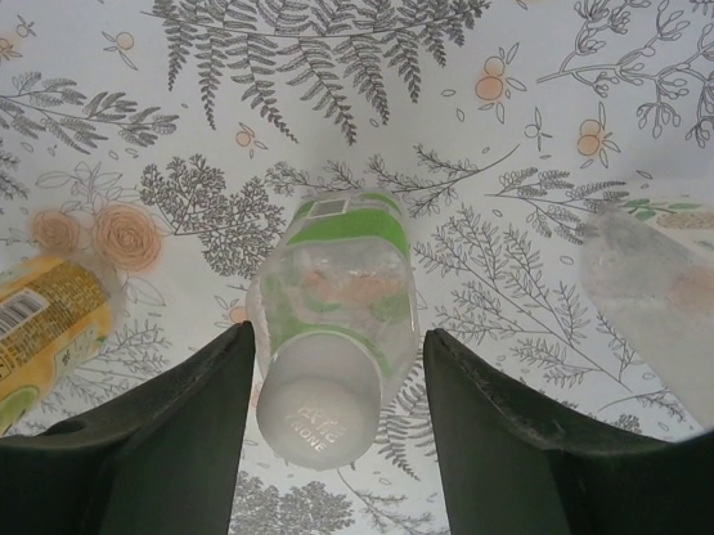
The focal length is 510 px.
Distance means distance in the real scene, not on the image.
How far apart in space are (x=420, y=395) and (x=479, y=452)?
0.228 metres

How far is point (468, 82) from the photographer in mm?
247

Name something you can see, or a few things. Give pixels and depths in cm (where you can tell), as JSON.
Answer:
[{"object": "whitish cap", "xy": [322, 413], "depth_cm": 12.5}, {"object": "clear bottle", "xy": [676, 284]}]

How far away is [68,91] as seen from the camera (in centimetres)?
25.6

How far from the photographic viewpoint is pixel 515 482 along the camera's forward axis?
0.233 ft

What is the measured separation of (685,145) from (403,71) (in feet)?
0.475

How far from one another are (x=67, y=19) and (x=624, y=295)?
311 millimetres

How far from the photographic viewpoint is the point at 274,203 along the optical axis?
0.273m

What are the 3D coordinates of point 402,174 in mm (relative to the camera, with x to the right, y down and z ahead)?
(23, -48, 264)

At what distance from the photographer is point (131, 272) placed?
29.0 cm

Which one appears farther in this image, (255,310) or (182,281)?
(182,281)

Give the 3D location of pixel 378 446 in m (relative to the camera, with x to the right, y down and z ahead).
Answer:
(0.014, 0.116, 0.327)

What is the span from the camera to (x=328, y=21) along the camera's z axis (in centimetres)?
24.0

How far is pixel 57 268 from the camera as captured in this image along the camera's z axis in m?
0.261

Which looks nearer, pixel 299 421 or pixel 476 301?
pixel 299 421

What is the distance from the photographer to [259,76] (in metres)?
0.250

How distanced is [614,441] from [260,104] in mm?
229

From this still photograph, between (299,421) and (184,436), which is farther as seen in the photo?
(299,421)
